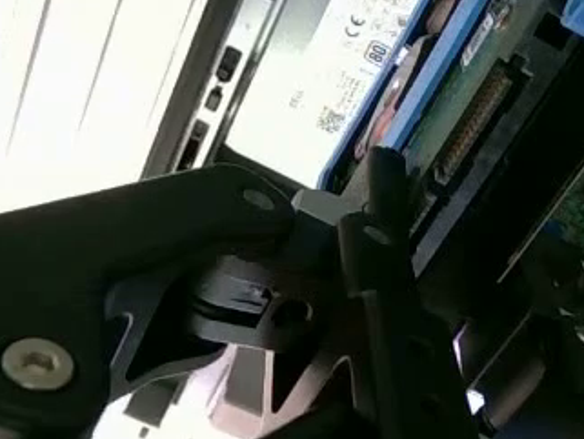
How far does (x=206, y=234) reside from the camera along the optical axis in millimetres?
101

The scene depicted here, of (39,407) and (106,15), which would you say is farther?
(106,15)

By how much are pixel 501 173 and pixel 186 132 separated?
0.198m

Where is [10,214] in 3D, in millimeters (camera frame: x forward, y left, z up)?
(90, 33, 0)

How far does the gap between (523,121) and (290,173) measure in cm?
20.1

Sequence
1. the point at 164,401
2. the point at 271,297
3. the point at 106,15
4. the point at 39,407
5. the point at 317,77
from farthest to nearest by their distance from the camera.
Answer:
the point at 164,401 → the point at 106,15 → the point at 317,77 → the point at 271,297 → the point at 39,407

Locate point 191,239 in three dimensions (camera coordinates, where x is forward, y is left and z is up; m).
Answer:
(0.099, 0.013, -0.003)

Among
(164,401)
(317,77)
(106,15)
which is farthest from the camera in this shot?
(164,401)

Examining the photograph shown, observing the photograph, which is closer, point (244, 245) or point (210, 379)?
point (244, 245)

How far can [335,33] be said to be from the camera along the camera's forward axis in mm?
290

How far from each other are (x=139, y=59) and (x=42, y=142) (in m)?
0.094

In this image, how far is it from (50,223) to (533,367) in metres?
0.079

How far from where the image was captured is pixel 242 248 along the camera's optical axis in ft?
0.344

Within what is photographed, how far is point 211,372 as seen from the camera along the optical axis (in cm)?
57.5

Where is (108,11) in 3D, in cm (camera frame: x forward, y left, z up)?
(46.3, 10.9, 12.5)

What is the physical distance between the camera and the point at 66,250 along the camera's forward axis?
88 mm

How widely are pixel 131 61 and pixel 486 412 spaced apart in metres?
0.399

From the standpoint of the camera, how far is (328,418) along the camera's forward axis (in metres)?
0.084

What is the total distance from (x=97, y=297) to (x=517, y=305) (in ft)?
0.254

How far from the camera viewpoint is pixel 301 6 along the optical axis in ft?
0.940

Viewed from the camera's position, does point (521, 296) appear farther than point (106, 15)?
No

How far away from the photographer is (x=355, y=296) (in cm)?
9.8

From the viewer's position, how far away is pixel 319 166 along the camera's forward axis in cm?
31.8
